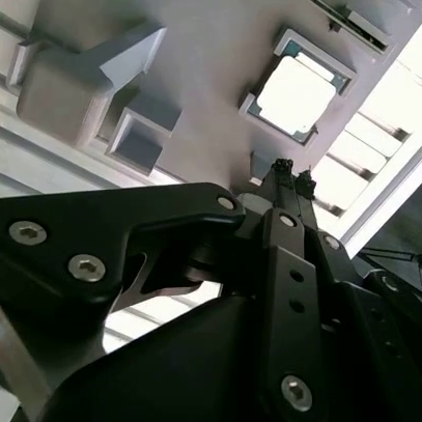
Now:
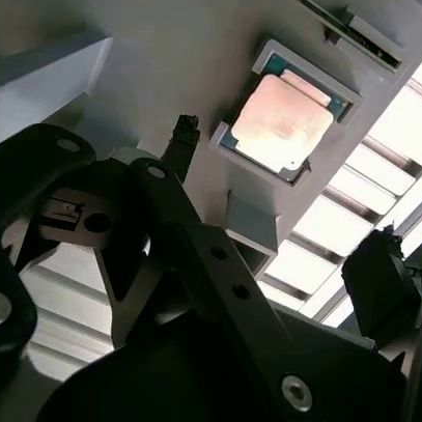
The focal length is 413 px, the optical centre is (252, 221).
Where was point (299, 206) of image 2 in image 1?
[308, 163]
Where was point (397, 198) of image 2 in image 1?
[387, 159]
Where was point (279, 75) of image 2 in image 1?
[294, 56]
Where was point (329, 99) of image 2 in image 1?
[332, 75]
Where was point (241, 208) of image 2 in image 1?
[262, 165]
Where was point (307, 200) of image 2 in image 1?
[315, 158]
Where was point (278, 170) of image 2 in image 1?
[292, 133]
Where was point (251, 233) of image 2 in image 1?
hidden
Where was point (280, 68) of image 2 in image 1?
[295, 51]
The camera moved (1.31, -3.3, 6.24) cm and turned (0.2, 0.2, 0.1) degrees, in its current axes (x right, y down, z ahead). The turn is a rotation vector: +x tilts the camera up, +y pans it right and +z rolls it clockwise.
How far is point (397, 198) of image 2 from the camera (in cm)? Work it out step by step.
Same point in image 1: (387, 159)
Lens distortion: small
Corrected for the turn = (387, 159) rotated by (-0.2, -0.2, -0.1) degrees = (385, 160)
Shift in y = 160 - 198 = -38 px
Pixels from centre = 160 - 221 = -61 px
Depth = (focal length * move down - pixels from centre * move ahead) / shift = (413 * (-3.3) - (-61) * 6.24) / (-38) = (-1362.9 - (-380.64)) / (-38) = -982.26 / (-38) = 25.8 cm
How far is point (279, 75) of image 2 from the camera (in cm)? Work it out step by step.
Same point in image 1: (294, 56)
Lens distortion: small
Corrected for the turn = (294, 56) rotated by (-0.2, -0.2, -0.1) degrees = (292, 58)
Shift in y = 58 - 75 = -17 px
Pixels from centre = 58 - 221 = -163 px
Depth = (focal length * move down - pixels from centre * move ahead) / shift = (413 * (-3.3) - (-163) * 6.24) / (-17) = (-1362.9 - (-1017.12)) / (-17) = -345.78 / (-17) = 20.3 cm
